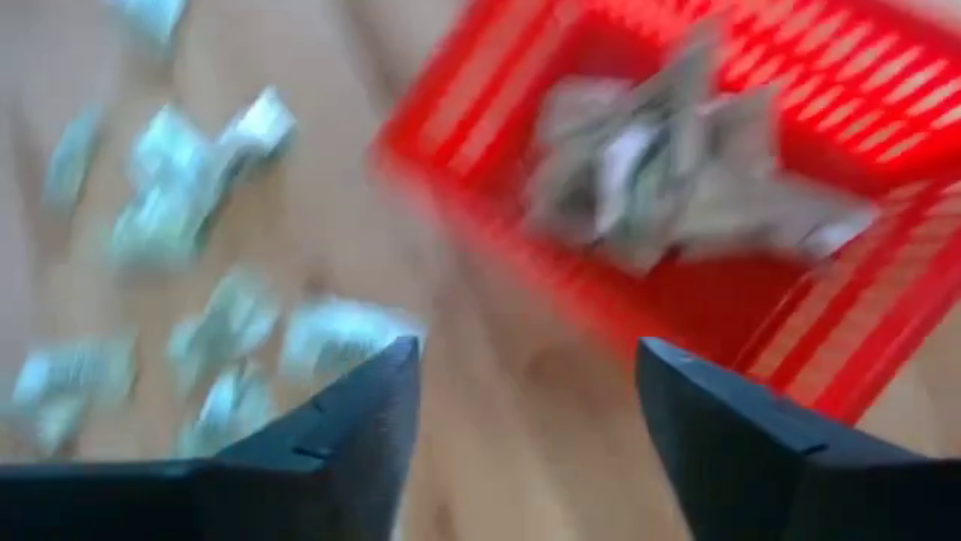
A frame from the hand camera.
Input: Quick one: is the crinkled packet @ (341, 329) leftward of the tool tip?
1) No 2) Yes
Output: 2)
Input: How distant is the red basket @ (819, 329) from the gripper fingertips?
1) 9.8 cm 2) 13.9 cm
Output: 1)
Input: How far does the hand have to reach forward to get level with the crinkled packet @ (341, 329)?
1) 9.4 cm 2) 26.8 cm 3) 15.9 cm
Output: 1)
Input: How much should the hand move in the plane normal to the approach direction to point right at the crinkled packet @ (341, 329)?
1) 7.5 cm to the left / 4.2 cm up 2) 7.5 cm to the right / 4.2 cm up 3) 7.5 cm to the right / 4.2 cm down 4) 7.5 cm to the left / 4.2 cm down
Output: 4)
